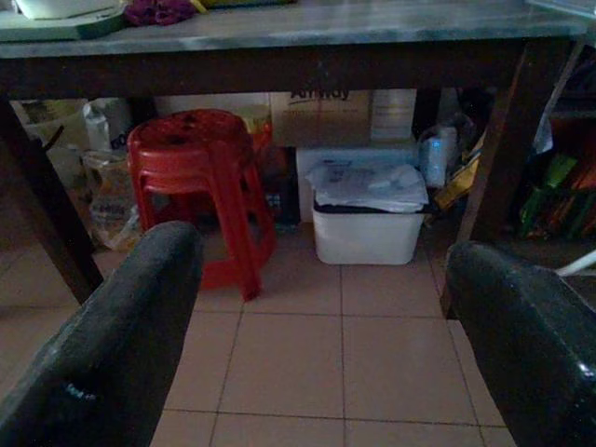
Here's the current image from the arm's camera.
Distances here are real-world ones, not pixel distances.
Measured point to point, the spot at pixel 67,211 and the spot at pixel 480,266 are 106.3cm apart.
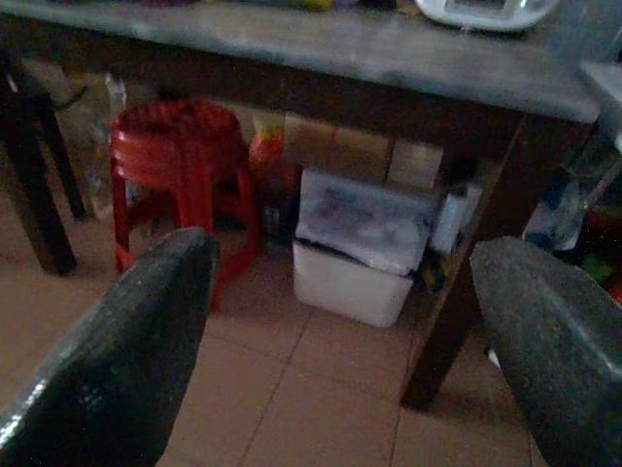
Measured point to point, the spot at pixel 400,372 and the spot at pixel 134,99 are 113.2cm apart.
